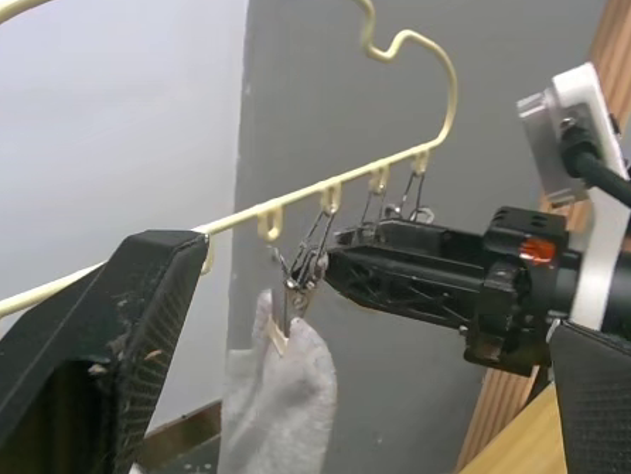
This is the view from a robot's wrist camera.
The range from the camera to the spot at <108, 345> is 6 cm.
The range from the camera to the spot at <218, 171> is 103 cm.
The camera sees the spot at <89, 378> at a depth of 6 cm.
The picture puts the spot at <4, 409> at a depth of 6 cm.
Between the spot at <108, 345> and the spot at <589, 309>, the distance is 16 cm.
